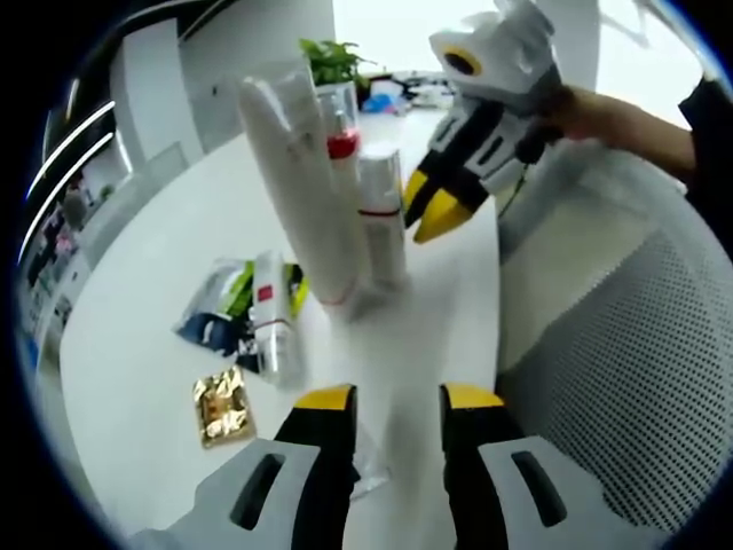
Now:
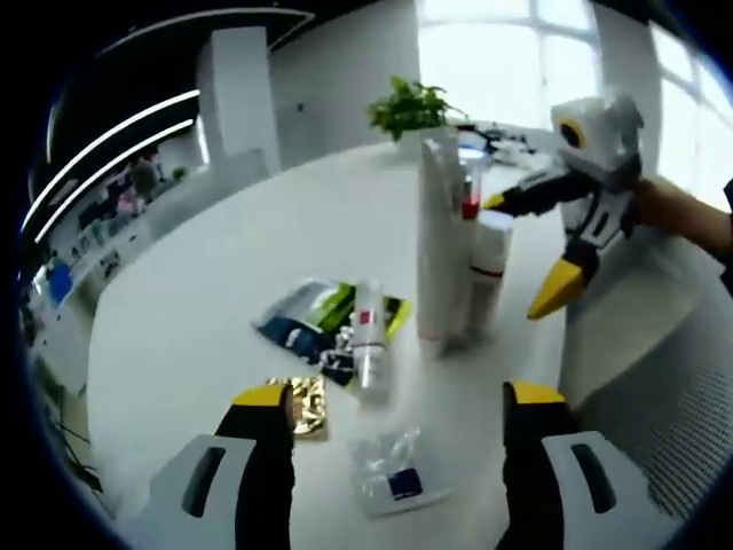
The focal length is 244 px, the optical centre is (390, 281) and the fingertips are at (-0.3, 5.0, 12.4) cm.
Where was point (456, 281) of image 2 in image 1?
[338, 229]
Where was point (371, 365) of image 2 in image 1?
[277, 345]
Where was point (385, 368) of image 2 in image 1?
[291, 345]
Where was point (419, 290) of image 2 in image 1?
[294, 248]
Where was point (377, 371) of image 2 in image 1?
[282, 351]
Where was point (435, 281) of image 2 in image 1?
[305, 235]
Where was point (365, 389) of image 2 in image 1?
[277, 372]
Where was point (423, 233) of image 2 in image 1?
[271, 184]
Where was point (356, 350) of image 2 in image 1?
[258, 331]
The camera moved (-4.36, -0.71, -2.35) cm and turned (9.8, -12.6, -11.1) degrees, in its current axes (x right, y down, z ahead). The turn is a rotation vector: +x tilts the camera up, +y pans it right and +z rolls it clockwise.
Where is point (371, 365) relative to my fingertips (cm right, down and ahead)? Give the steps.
In image 1: (277, 345)
Lens distortion: too large to triangulate
Depth: about 18.8 cm
Right of the camera: about -1.5 cm
Down from the camera: about 6.8 cm
From the fingertips = (right, down, depth) - fingertips = (-1.5, 6.8, 18.8) - (-0.3, 5.0, 12.4) = (-1.2, 1.8, 6.4) cm
Between the fingers? no
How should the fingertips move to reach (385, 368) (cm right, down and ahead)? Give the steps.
In image 1: (291, 345)
Lens distortion: too large to triangulate
Depth: about 19.6 cm
Right of the camera: about -0.4 cm
Down from the camera: about 7.3 cm
From the fingertips = (right, down, depth) - fingertips = (-0.4, 7.3, 19.6) - (-0.3, 5.0, 12.4) = (-0.1, 2.3, 7.2) cm
Between the fingers? no
